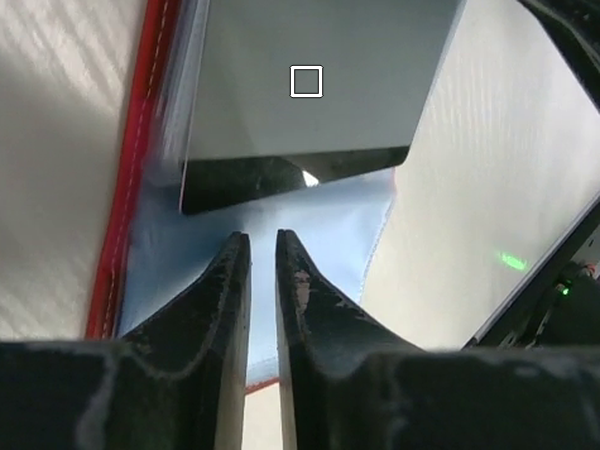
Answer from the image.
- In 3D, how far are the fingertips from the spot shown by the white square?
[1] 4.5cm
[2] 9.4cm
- 1
